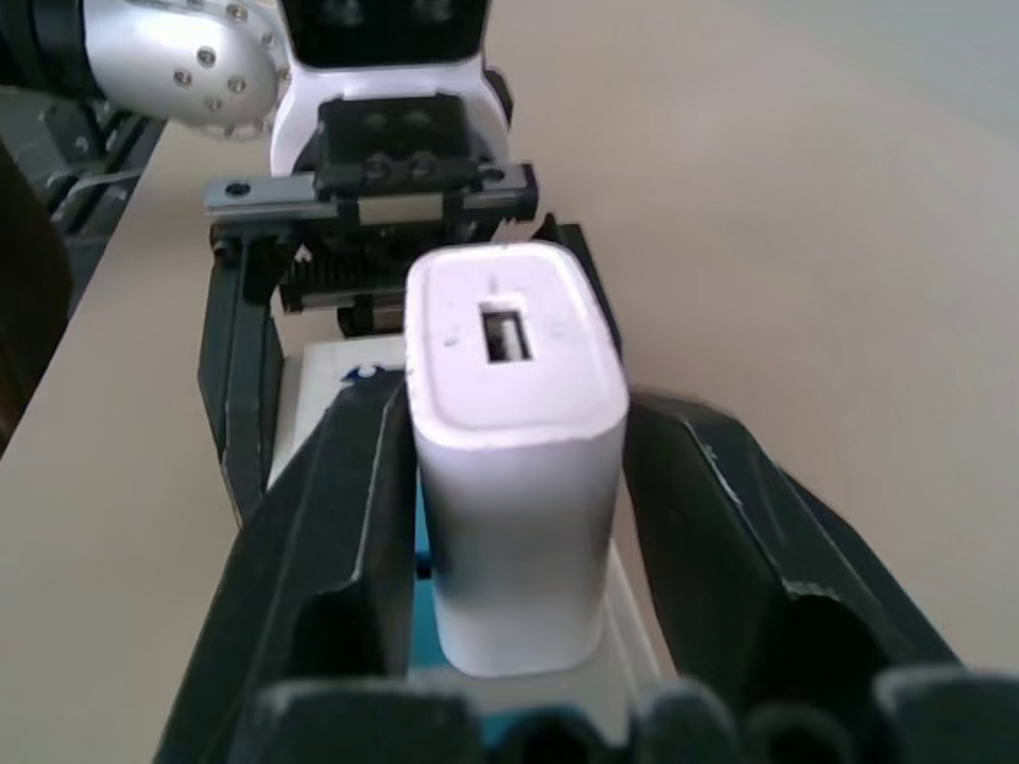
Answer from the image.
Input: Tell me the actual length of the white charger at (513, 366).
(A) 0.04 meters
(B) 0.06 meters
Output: B
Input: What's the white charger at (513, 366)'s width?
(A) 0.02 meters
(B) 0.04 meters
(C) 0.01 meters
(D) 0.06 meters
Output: A
